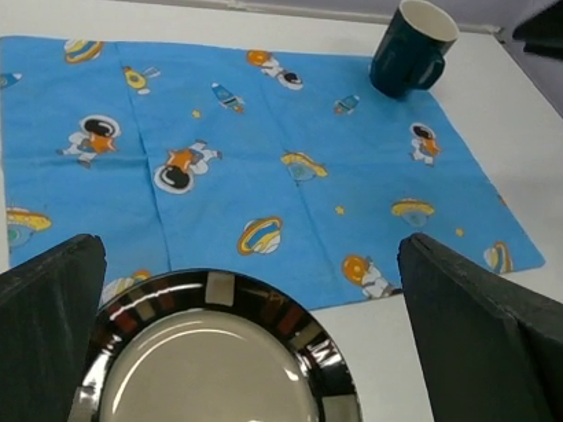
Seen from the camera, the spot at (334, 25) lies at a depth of 79.3 centimetres.
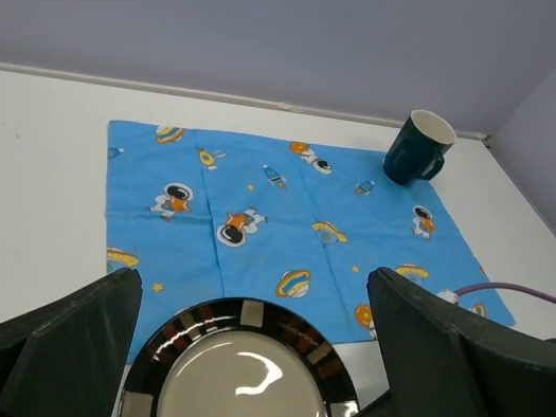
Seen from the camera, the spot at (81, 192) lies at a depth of 49.3 centimetres.
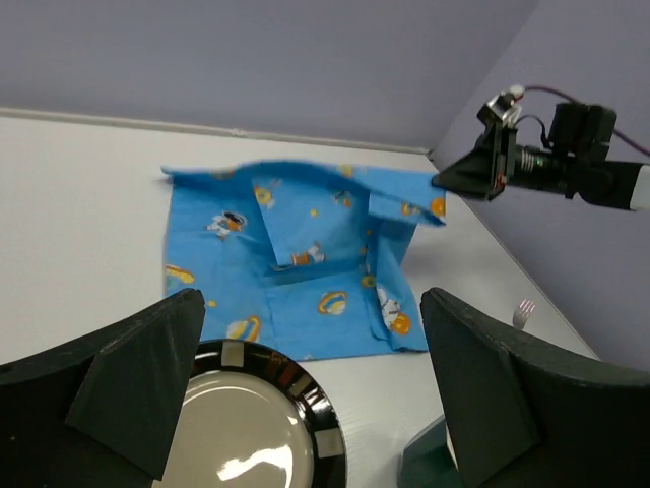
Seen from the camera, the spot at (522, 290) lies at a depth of 77.5 centimetres.
